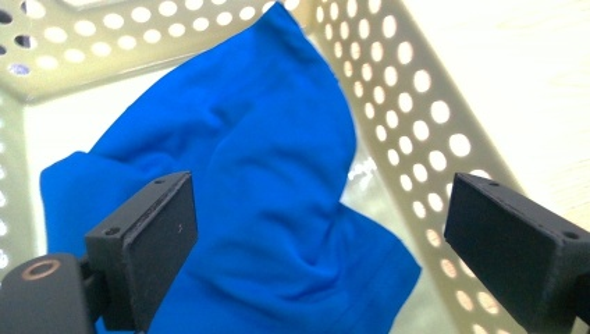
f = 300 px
### Depth estimate for the cloth @ <265, 181>, please.
roughly 150 mm

### Give me the range from the camera to the spot at pixel <201, 205>.
roughly 155 mm

### Need depth of the holed basket wall @ <409, 125> from the camera.
roughly 140 mm

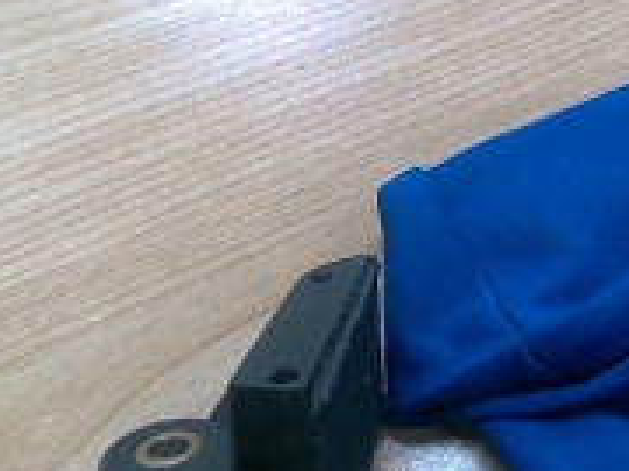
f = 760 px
### Depth estimate for the spot at pixel <431, 228>, please.
roughly 102 mm

### Give me the range from the camera to the spot at pixel <550, 47>.
roughly 144 mm

### Need depth of the spot at pixel <504, 225> from the camera.
roughly 102 mm

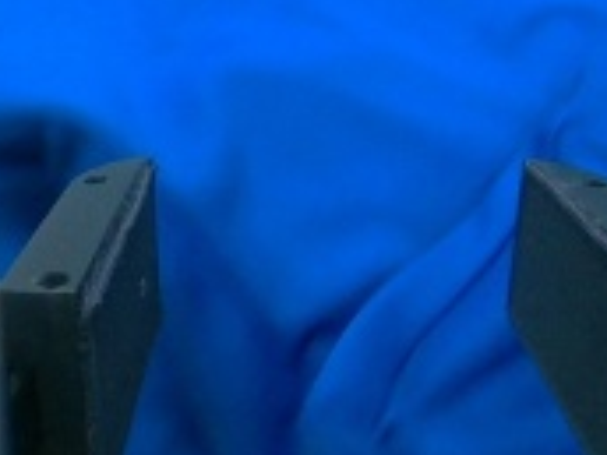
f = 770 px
### Depth estimate for the blue cloth @ <442, 65>, please.
roughly 176 mm

### Give me the range from the camera to the spot at pixel <591, 262>.
roughly 82 mm

### Need depth of the spot at pixel <372, 213> from the camera.
roughly 154 mm

